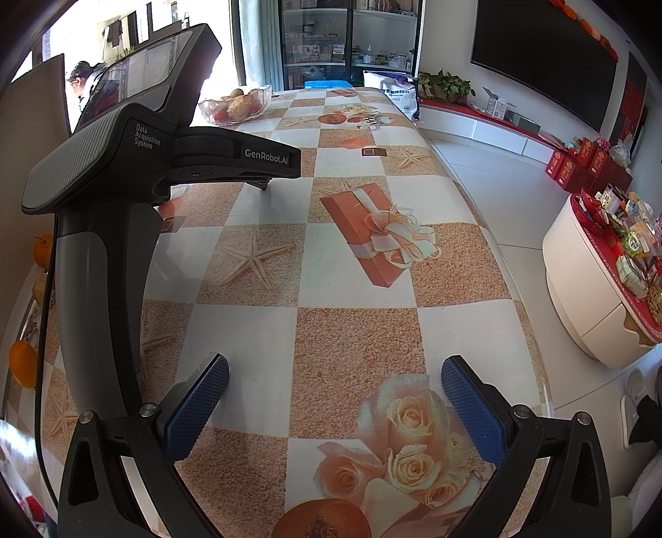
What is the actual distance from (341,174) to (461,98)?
207.5 cm

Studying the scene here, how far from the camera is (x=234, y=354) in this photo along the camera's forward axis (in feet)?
0.380

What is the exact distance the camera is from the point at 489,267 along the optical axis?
0.142m

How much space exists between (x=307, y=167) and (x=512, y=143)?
224.2 cm

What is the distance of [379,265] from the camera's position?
0.148 meters

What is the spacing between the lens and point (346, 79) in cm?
132.4

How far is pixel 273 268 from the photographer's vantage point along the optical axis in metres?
0.148

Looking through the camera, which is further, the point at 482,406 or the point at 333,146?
the point at 333,146

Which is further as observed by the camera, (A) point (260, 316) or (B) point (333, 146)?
(B) point (333, 146)

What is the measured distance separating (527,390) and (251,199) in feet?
0.747

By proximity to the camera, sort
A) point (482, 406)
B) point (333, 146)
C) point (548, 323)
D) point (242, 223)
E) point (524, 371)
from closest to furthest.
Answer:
point (482, 406), point (524, 371), point (242, 223), point (333, 146), point (548, 323)

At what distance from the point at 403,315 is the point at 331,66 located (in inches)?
74.27

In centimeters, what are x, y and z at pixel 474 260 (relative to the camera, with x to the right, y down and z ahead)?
(9.0, -1.5, 14.6)

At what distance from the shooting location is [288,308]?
132 mm

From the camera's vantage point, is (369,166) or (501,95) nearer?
(369,166)

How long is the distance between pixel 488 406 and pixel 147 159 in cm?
14.3

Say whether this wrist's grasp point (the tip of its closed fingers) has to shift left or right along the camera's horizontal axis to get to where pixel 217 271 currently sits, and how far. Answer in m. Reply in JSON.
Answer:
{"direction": "left", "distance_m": 0.073}

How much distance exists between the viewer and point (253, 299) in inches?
5.31

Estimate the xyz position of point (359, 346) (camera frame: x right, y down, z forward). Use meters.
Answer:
(0.012, 0.030, 0.119)

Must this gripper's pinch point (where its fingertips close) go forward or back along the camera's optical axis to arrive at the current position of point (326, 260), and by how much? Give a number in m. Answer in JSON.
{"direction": "forward", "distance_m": 0.022}

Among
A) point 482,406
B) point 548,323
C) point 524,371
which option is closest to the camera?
point 482,406

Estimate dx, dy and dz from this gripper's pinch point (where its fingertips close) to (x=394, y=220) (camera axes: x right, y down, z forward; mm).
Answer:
(42, -80, 42)

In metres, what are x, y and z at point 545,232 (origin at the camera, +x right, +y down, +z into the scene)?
(1.159, -0.276, 1.021)

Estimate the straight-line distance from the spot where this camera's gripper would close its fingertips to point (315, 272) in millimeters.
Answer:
47

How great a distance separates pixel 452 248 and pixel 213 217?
17.5cm

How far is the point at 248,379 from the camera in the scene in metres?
0.109

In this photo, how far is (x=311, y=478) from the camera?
0.268 feet
